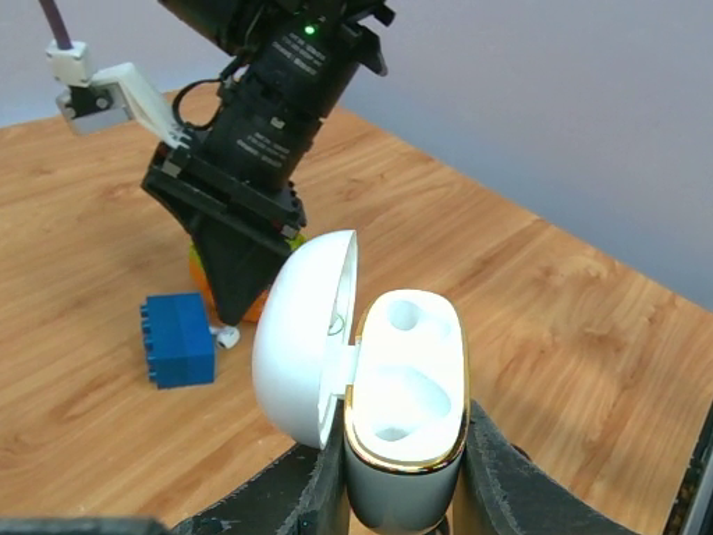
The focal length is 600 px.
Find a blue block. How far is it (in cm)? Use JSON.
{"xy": [177, 337], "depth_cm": 41.3}
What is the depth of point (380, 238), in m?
0.617
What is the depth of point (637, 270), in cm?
70.2
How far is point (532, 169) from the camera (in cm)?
76.4
